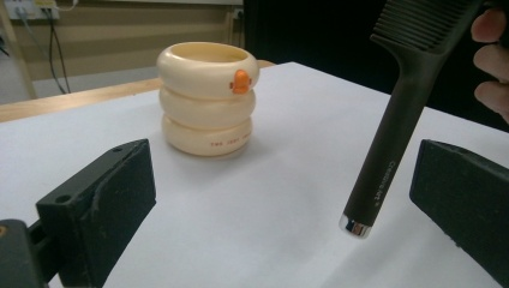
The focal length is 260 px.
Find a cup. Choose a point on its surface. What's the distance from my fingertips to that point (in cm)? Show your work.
Where the fingertips would meet: at (277, 148), depth ≈ 11.2 cm
Cup: at (209, 71), depth ≈ 22.8 cm
Ahead = object depth − fingertip depth = 22.8 − 11.2 = 11.6 cm
Right of the fingertips ≈ -4.9 cm
Down from the fingertips ≈ -6.6 cm
Distance = √(ahead² + right² + down²) = √(11.6² + (-4.9)² + (-6.6)²) = 14.2 cm
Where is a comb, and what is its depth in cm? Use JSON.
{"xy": [421, 27], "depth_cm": 13.3}
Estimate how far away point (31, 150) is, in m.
0.258
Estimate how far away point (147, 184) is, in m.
0.083
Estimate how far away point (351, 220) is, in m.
0.158
